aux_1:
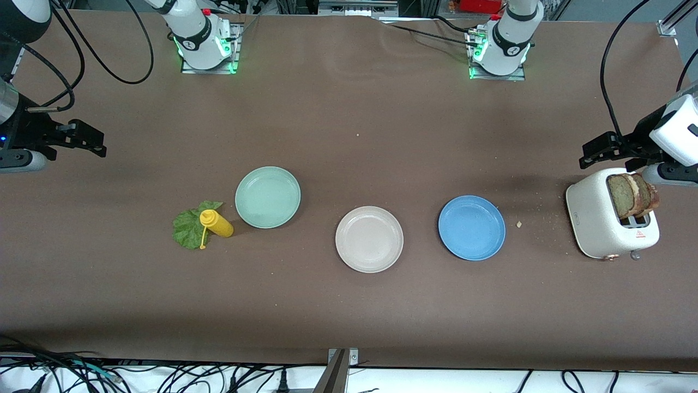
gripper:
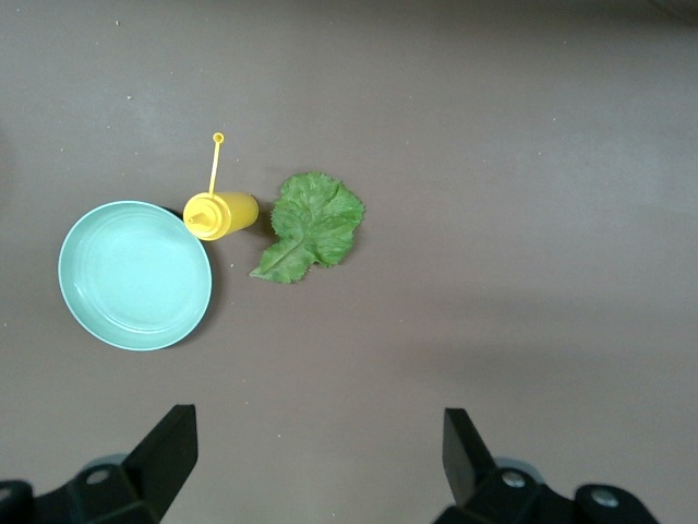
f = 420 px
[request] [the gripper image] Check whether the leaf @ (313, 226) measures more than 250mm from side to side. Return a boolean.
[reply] false
